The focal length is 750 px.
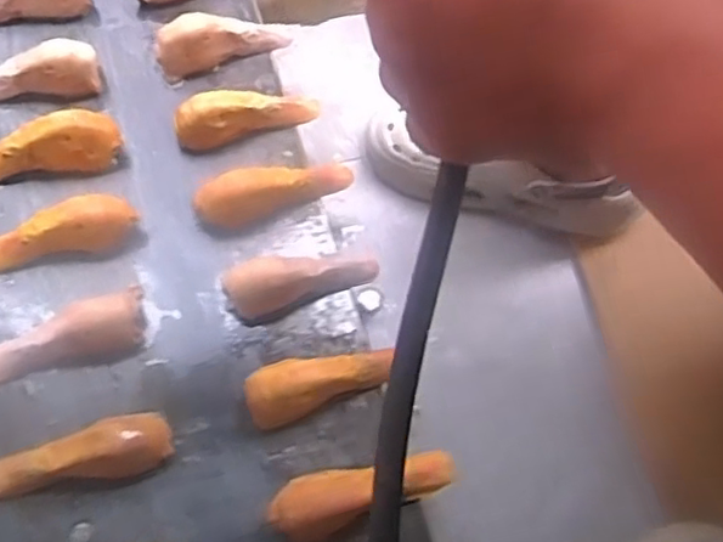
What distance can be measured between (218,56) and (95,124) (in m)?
0.15

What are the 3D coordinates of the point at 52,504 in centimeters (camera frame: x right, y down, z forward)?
(-23.8, 18.1, 58.1)

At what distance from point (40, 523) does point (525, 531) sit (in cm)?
39.1

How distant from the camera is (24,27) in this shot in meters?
0.74

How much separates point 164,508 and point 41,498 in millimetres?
95

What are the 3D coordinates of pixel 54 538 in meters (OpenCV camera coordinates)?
(-0.232, 0.202, 0.568)

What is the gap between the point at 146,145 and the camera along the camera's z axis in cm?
70.8

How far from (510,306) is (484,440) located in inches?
5.53

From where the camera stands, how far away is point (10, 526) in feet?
1.87

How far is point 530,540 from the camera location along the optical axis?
2.092 feet

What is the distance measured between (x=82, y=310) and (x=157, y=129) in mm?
211

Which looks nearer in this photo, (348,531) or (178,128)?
(348,531)

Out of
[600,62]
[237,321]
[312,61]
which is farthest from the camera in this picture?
[312,61]

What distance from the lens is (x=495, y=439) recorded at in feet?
2.31

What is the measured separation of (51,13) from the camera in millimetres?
736

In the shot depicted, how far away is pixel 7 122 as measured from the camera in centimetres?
69.9

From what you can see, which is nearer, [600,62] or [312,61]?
[600,62]

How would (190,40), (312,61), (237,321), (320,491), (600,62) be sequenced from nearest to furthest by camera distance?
(600,62)
(320,491)
(237,321)
(190,40)
(312,61)

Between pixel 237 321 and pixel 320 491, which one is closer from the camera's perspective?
pixel 320 491

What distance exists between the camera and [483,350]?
747 millimetres

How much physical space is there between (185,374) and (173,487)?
0.09 meters

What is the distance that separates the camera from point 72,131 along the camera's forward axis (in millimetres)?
650

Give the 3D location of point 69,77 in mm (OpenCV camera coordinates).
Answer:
(-272, -181, 701)
